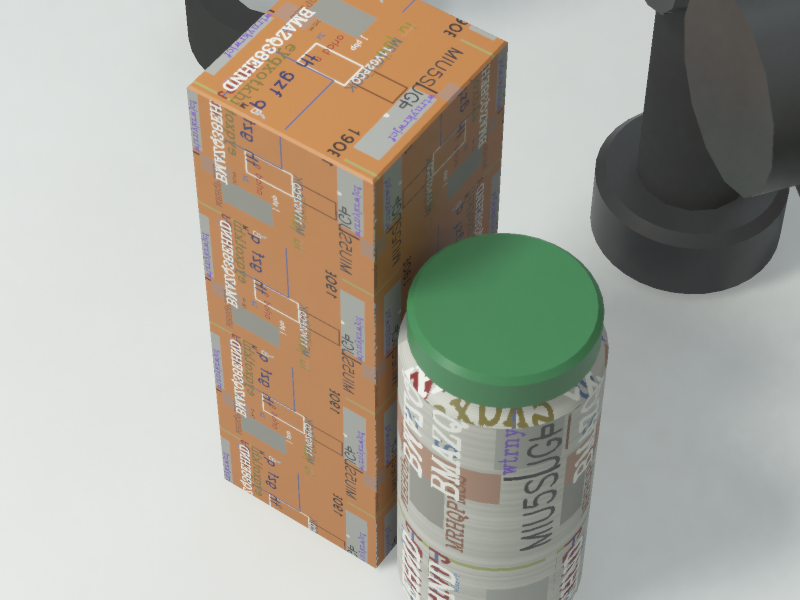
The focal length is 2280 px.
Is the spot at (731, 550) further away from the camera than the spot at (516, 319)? Yes
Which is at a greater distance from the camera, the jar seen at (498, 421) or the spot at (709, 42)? The jar seen at (498, 421)
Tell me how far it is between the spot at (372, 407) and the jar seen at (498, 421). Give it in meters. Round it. 0.06 m
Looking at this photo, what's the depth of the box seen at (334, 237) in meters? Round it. 0.68 m
